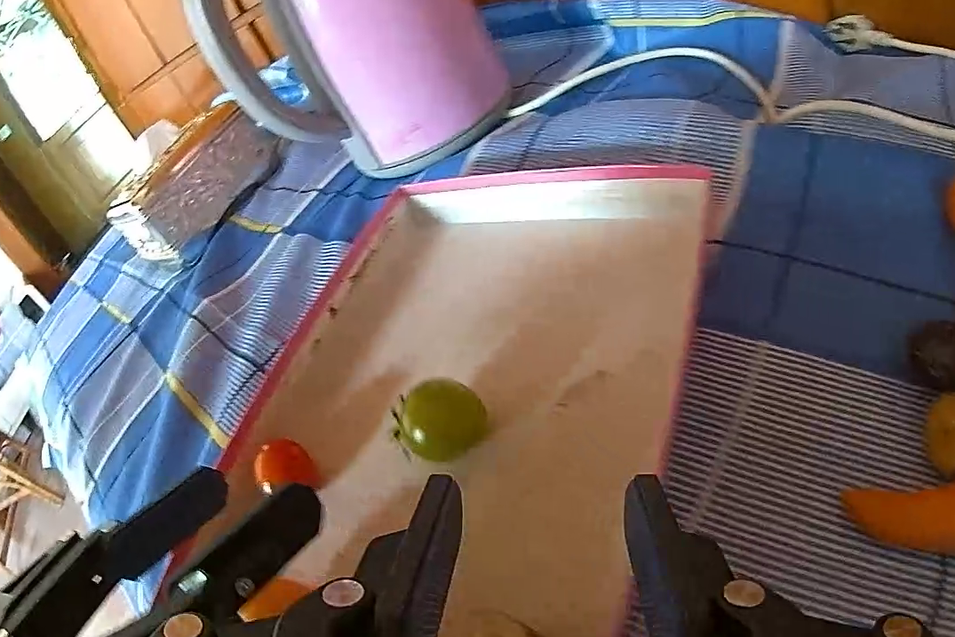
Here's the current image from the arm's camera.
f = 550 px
If something is placed just left of the orange carrot near (x=931, y=527) in the picture, is it on the side of the orange carrot near (x=931, y=527) that faces the green tomato near (x=442, y=418)? -> yes
In 'the green tomato near (x=442, y=418) is ___ the camera than the orange carrot near (x=931, y=527)', which phrase, farther from or closer to, would make the sentence right? -> farther from
Would an on-camera flash light the orange carrot near (x=931, y=527) less strongly than the green tomato near (x=442, y=418)? -> no
From the viewpoint of someone looking back toward the camera, is the orange carrot near (x=931, y=527) on their right or left? -> left
If this photo were rotated a quarter turn clockwise, which part would the blue checked cloth near (x=783, y=358) end up in, bottom or top? -> bottom
